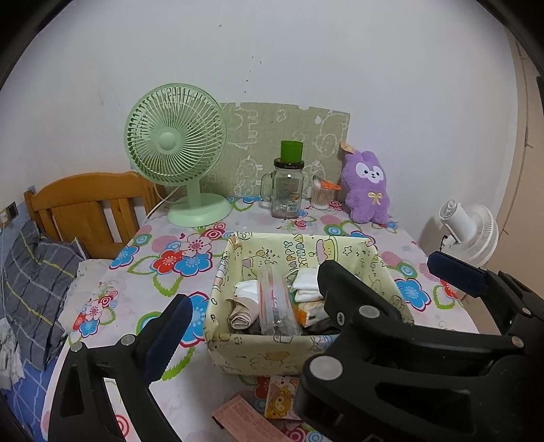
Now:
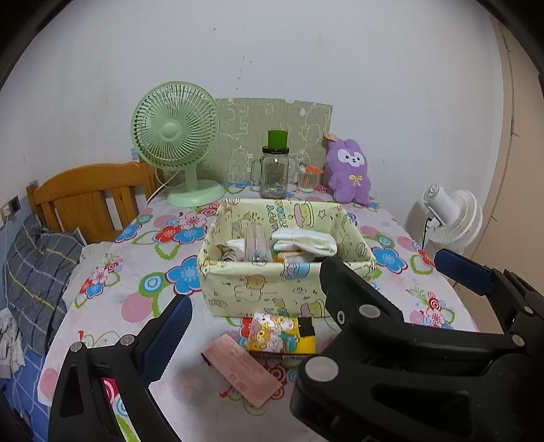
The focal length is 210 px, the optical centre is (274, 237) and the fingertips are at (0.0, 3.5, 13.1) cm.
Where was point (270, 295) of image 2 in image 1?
[292, 363]
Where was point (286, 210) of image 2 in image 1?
[307, 246]
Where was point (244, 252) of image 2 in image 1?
[259, 305]
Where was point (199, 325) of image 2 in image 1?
[207, 382]
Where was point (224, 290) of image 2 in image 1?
[238, 361]
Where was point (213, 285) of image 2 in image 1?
[225, 357]
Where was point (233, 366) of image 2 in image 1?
[248, 432]
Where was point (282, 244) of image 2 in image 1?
[304, 295]
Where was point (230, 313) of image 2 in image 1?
[243, 373]
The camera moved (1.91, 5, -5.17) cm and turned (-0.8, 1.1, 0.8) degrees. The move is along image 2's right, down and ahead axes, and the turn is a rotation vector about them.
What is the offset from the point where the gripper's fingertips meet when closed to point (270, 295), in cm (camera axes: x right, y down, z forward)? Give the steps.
In image 1: (292, 363)
Lens distortion: too large to triangulate
Estimated depth ≈ 22.0 cm
Right of the camera = (x - centre x) * depth / focal length = (270 - 274) * 22.0 / 210 = -0.4 cm
Down from the camera = (y - centre y) * depth / focal length = (295 - 237) * 22.0 / 210 = 6.1 cm
From the fingertips = (right, down, depth) - fingertips = (-0.4, 6.1, 22.0) - (0.0, 3.5, 13.1) = (-0.4, 2.6, 8.9) cm
Between the fingers? no
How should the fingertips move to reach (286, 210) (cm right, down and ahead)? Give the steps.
In image 1: (307, 246)
Lens distortion: small
With the camera's turn undone = (307, 246) rotated by (0.8, -1.1, -0.8) degrees = (303, 243)
Shift in y = 243 - 210 = 33 px
Pixels from centre = 243 - 237 = 6 px
Depth = (focal length * move down - pixels from centre * move ahead) / shift = (210 * 5 - 6 * (-5.17)) / 33 = (1050 - (-31.02)) / 33 = 1081.02 / 33 = 32.8 cm
Right of the camera = (x - centre x) * depth / focal length = (286 - 274) * 32.8 / 210 = 1.9 cm
Down from the camera = (y - centre y) * depth / focal length = (210 - 237) * 32.8 / 210 = -4.2 cm
From the fingertips = (right, down, depth) - fingertips = (1.9, -4.2, 32.8) - (0.0, 3.5, 13.1) = (1.9, -7.7, 19.7) cm
Between the fingers? no
